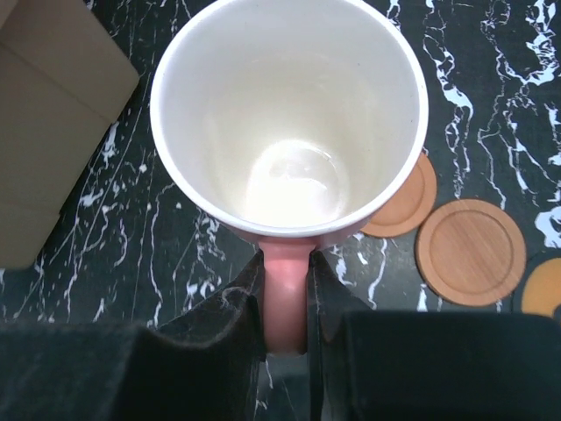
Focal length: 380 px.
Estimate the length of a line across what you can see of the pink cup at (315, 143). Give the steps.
Actual span ≈ 7.5 cm
Edges: (203, 208), (424, 82)
Span in the image = √((424 − 203)² + (208 − 82)²) = 254 px
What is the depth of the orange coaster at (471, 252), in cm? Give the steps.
Actual span ≈ 9.0 cm
Edges: (416, 252), (525, 252)
Span in the image = 525 − 416 = 109 px
Distance from the camera = focal length × actual span ÷ span in the image = 380 × 9.0 ÷ 109 = 31.4 cm
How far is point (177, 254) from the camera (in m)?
0.329
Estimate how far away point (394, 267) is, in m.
0.321
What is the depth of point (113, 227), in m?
0.334
